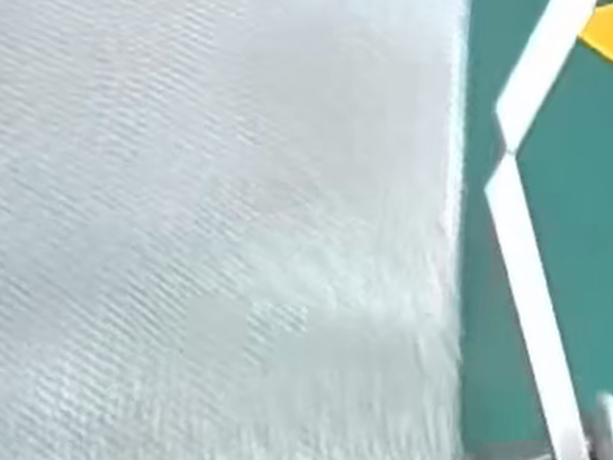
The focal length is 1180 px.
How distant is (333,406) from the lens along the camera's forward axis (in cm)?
44.4

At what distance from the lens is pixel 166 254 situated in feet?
1.635

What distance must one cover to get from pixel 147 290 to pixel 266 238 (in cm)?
5.4

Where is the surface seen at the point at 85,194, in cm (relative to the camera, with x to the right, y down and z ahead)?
(-9.7, -1.5, 51.8)

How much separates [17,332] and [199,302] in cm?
7.8

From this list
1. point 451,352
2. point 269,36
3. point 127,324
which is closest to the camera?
point 451,352

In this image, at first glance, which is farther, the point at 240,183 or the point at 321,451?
the point at 240,183

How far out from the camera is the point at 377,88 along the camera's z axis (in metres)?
0.508

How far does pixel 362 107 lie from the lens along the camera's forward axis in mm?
506

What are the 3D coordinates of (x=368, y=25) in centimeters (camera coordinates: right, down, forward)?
(2.7, -9.0, 52.5)

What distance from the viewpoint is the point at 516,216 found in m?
0.390

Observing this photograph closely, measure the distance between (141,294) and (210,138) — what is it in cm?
7.9

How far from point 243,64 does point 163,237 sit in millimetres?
91

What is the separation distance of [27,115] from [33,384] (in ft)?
0.430

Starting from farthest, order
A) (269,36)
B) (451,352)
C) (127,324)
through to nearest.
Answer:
(269,36) > (127,324) > (451,352)

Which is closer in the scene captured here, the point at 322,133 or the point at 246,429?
the point at 246,429

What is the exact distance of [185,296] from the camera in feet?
1.600

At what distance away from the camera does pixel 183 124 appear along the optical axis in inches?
20.79

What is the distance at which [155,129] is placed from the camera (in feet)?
1.739

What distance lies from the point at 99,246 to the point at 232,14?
12.8 centimetres

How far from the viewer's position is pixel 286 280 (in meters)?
0.479

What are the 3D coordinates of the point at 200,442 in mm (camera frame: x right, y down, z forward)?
(-41, 82, 453)
